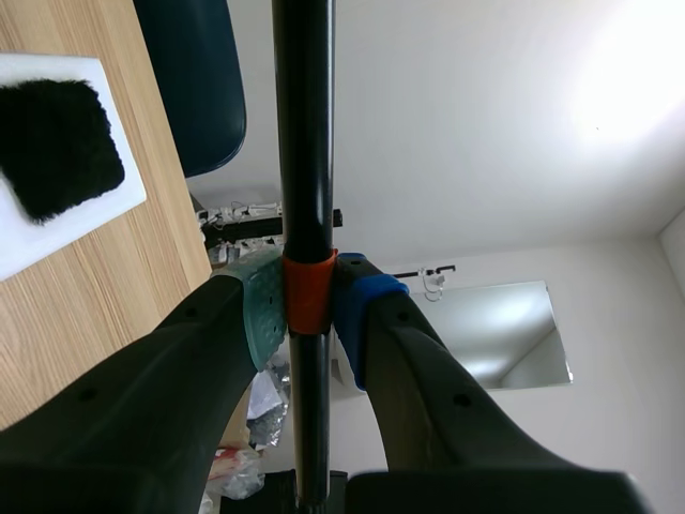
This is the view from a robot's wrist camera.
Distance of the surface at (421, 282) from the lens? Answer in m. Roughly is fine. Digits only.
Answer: 2.6
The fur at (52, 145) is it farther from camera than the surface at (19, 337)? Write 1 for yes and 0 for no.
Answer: 0
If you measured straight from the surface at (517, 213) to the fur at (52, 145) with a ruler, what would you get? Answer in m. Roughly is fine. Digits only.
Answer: 2.2
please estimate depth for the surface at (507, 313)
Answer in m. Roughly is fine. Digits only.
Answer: 2.5
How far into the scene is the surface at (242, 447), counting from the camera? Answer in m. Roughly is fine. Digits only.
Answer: 1.9
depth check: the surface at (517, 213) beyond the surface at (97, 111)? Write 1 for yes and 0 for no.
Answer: 1
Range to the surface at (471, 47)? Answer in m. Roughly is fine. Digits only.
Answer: 1.3
